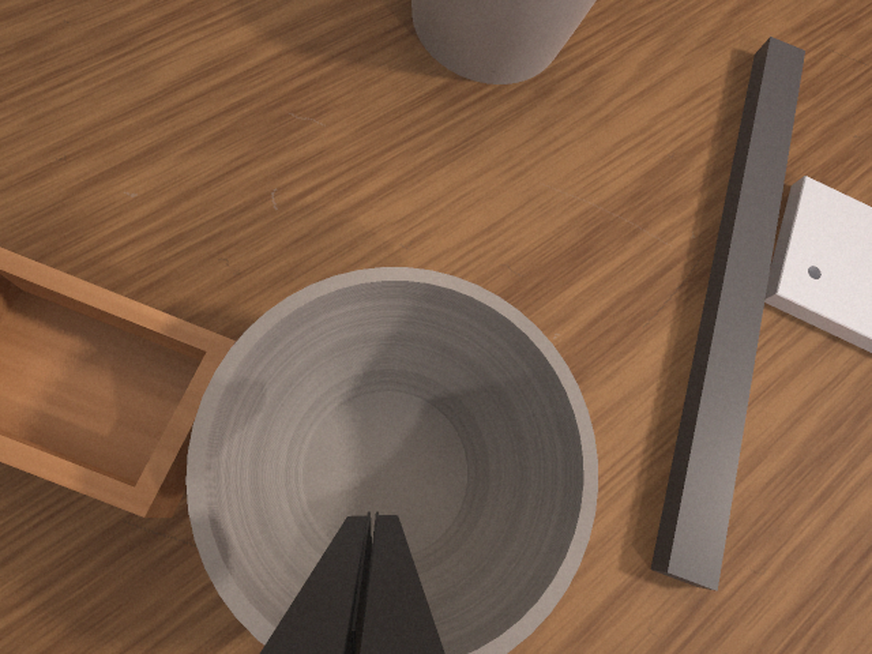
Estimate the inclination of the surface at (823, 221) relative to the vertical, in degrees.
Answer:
approx. 90°
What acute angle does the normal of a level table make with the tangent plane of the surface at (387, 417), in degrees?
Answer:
approx. 90°
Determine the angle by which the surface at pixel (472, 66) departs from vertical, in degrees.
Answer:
approx. 9°
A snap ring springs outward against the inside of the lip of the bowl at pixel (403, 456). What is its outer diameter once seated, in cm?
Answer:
approx. 10 cm
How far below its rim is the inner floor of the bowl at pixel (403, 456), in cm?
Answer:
approx. 5 cm
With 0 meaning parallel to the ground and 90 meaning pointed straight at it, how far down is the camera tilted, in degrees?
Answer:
approx. 70°
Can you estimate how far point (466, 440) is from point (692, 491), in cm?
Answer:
approx. 8 cm
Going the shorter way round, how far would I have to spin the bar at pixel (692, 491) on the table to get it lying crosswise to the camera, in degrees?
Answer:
approx. 71°
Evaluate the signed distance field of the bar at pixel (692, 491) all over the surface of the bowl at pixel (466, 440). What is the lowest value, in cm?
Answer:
approx. 6 cm
